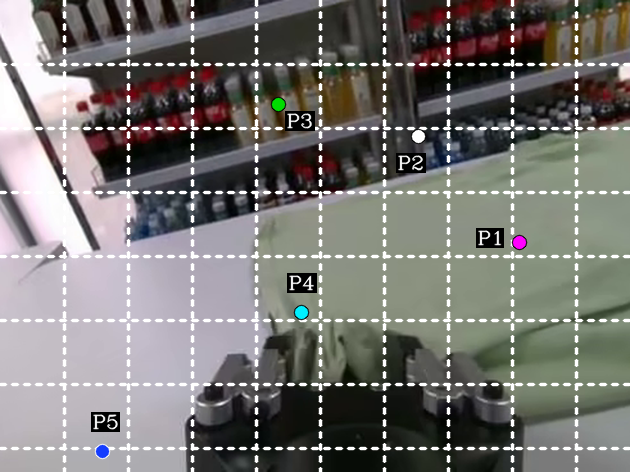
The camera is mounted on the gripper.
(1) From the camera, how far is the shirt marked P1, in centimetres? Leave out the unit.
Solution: 32.4
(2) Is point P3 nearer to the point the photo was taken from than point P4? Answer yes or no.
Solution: no
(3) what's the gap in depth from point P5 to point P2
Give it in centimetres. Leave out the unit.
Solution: 98.9
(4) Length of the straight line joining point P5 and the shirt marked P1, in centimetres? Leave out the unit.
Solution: 31.2
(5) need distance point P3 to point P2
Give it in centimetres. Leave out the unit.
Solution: 42.6
